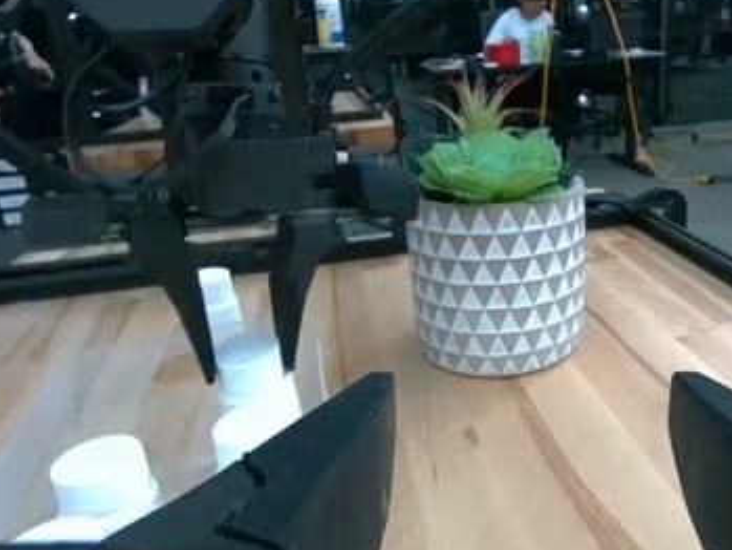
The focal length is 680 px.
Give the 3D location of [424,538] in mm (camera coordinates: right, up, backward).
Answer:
(30, -131, -336)

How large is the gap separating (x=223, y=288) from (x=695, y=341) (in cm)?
36.2

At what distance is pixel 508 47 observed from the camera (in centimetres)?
347.1

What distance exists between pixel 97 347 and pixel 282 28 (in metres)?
0.382

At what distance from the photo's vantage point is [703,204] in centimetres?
358.8

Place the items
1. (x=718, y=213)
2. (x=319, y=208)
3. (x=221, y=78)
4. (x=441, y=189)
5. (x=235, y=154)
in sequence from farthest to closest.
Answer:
(x=718, y=213), (x=441, y=189), (x=319, y=208), (x=221, y=78), (x=235, y=154)

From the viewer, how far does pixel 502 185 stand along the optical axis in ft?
1.443

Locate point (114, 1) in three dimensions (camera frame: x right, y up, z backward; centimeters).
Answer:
(-8.9, 9.9, -26.6)

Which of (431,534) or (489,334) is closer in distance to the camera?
(431,534)

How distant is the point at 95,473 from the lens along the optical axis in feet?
0.958

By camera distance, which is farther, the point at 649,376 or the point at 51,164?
the point at 51,164

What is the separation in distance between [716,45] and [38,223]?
4.598 meters

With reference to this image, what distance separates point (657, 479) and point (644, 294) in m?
0.267

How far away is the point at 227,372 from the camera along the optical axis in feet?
1.206

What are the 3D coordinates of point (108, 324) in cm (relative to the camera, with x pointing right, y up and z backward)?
(-23.0, -4.6, -66.7)

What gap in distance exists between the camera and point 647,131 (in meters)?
4.403

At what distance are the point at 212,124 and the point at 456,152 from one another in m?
0.188

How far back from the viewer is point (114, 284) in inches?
29.74

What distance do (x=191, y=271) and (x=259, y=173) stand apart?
0.067 meters

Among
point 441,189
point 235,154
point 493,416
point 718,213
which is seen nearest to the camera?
point 235,154

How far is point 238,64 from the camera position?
1.095 feet

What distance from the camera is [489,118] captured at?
0.501 meters

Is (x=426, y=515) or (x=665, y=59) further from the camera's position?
(x=665, y=59)
